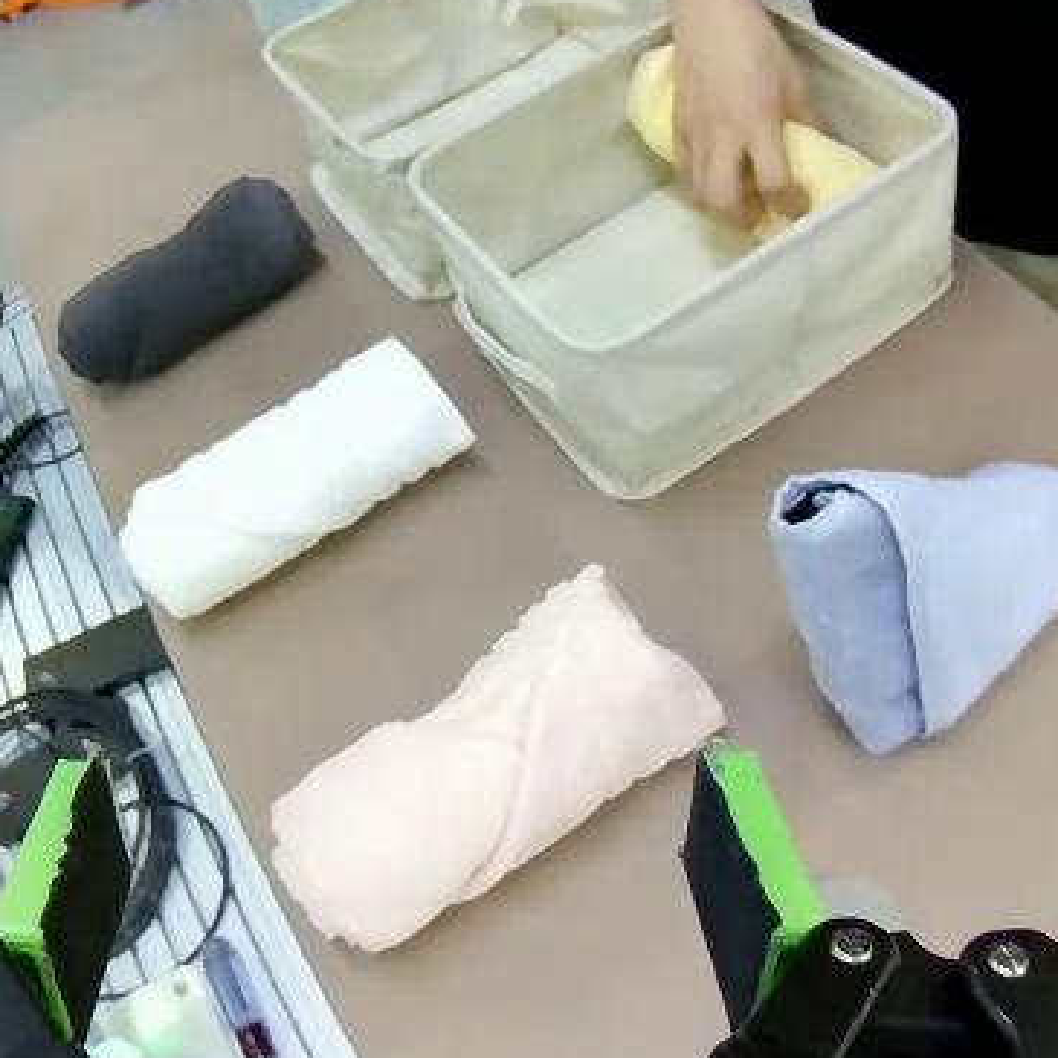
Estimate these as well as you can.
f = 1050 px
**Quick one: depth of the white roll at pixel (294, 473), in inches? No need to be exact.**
24 inches

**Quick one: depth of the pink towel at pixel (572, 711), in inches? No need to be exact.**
19 inches

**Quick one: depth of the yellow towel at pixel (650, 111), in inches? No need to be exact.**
26 inches

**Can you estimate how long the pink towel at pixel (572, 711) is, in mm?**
207 millimeters

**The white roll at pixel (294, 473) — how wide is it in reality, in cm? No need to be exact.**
8 centimeters

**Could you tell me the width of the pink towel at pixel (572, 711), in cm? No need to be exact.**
8 centimeters

